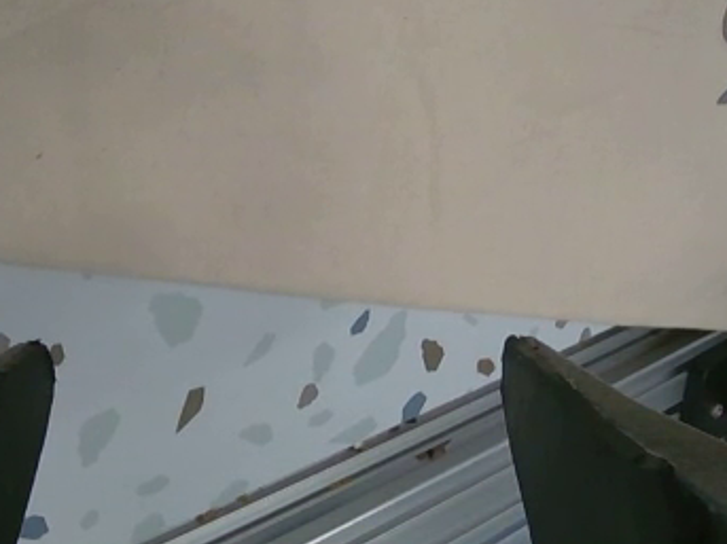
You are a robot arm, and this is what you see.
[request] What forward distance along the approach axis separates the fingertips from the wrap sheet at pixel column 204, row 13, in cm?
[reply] 12.2 cm
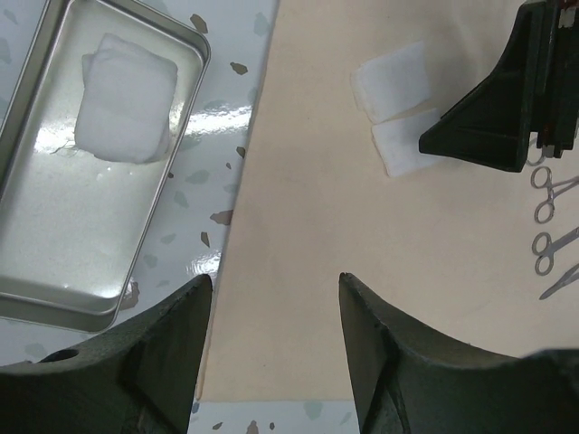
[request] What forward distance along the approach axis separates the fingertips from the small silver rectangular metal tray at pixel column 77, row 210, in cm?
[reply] 7.9 cm
